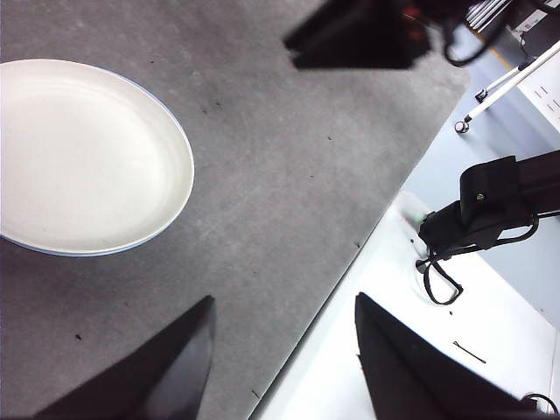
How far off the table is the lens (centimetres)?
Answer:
36.4
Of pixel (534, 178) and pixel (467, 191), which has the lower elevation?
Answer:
pixel (467, 191)
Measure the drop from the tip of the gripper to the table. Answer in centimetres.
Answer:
25.7
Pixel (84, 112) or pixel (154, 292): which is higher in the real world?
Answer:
pixel (84, 112)
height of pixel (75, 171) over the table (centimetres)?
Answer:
1.5
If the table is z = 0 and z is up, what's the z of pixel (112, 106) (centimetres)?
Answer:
1.7
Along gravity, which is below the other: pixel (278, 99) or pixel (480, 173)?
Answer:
pixel (278, 99)
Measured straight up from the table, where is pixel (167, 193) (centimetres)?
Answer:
2.5
